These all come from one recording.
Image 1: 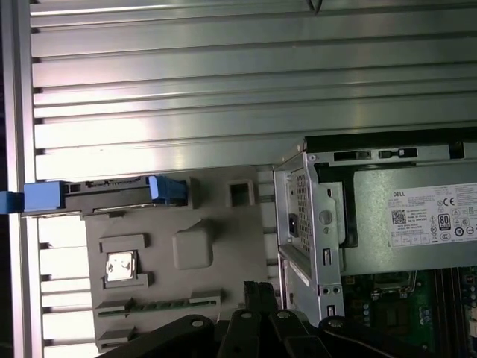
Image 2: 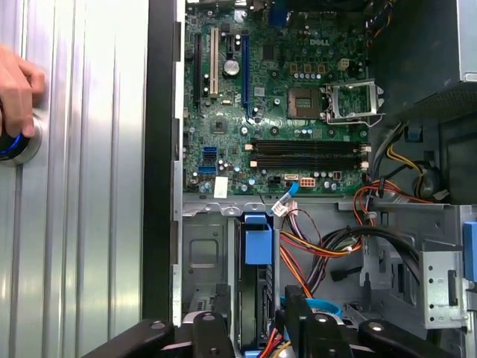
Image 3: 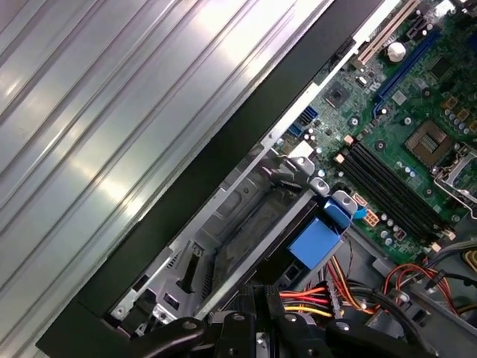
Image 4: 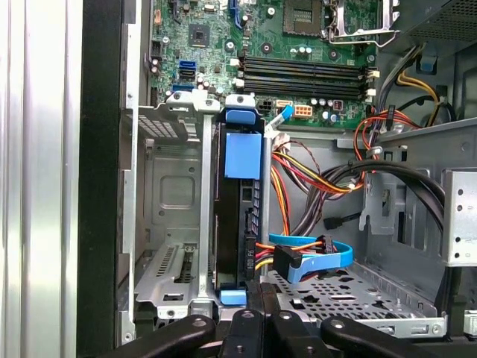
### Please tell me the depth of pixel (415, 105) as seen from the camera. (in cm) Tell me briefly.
Roughly 35.3 cm from the viewpoint.

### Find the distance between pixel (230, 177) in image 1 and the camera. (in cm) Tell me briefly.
About 37.0 cm from the camera.

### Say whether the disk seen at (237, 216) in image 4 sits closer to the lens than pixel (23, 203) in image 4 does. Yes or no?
Yes

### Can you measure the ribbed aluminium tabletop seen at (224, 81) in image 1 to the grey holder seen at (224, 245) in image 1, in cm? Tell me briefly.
Estimated: 21.0 cm.

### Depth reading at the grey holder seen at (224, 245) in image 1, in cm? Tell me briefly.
That's 36.5 cm.

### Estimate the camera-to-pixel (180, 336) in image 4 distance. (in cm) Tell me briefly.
About 9.5 cm.

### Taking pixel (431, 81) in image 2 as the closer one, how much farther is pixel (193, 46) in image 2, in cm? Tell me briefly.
I'd say 9.7 cm.

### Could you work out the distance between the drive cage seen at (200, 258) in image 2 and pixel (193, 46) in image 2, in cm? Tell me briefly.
That's roughly 27.8 cm.

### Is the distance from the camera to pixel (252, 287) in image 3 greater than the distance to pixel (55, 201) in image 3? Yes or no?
No

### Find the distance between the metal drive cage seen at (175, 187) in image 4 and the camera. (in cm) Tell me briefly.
Close to 32.6 cm.

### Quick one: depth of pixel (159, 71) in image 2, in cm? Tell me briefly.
Maybe 22.2 cm.

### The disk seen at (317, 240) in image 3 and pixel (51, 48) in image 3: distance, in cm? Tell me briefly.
approx 34.1 cm

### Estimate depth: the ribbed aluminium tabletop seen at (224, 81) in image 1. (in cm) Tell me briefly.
Roughly 38.2 cm from the viewpoint.

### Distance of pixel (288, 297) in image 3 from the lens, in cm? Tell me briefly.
About 16.6 cm from the camera.

